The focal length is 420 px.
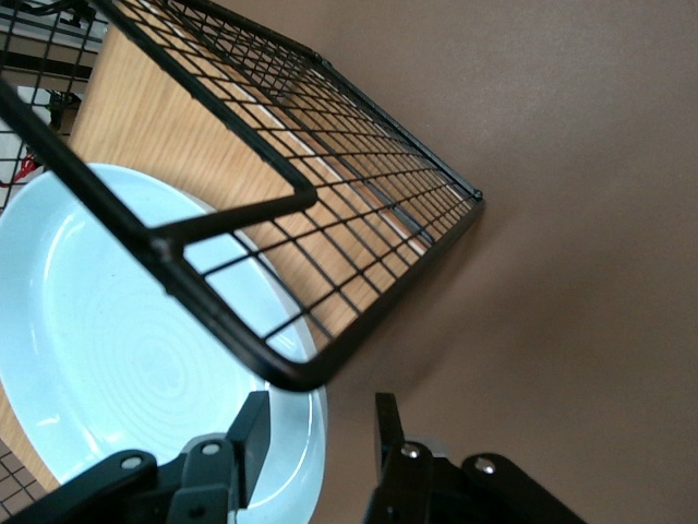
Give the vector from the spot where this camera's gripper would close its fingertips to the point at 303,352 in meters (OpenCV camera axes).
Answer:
(-0.005, -0.030, -0.021)

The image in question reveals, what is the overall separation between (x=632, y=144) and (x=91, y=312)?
30.5cm

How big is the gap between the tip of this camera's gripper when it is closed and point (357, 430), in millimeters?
220

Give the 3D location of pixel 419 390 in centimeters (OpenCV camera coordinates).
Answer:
(5.3, 10.0, 33.4)

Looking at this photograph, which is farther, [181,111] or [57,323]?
[57,323]

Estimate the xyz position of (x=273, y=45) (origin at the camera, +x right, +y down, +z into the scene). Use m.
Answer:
(-0.047, -0.129, 0.248)

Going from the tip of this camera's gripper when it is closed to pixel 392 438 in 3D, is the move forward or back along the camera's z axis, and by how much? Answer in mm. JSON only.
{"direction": "back", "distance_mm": 39}

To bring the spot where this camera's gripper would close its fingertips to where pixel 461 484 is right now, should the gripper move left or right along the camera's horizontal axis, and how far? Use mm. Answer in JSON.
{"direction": "right", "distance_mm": 39}

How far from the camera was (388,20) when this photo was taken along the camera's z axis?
0.903ft

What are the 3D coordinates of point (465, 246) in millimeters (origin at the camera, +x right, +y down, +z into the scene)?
(79, -12, 293)

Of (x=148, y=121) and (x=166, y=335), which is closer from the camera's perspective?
(x=148, y=121)

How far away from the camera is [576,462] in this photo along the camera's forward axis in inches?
11.77

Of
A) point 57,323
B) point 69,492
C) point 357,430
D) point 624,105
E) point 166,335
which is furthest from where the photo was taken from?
point 357,430

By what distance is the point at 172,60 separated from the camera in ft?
0.36

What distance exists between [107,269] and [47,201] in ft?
0.12

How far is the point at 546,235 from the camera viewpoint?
0.27m

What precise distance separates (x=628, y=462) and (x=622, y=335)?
0.09 metres

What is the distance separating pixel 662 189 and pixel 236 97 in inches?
9.49

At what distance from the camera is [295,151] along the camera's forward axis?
0.433 ft

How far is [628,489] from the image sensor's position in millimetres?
290

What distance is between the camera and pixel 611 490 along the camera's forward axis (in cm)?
29.4

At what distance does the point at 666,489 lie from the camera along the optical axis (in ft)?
0.92

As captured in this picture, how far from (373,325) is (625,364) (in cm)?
26.4

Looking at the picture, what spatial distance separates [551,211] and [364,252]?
18.4 centimetres

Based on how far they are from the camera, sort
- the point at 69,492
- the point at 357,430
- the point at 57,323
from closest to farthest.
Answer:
the point at 69,492 < the point at 57,323 < the point at 357,430

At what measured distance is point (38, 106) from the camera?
1.223 feet

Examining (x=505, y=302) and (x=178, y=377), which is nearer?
(x=178, y=377)
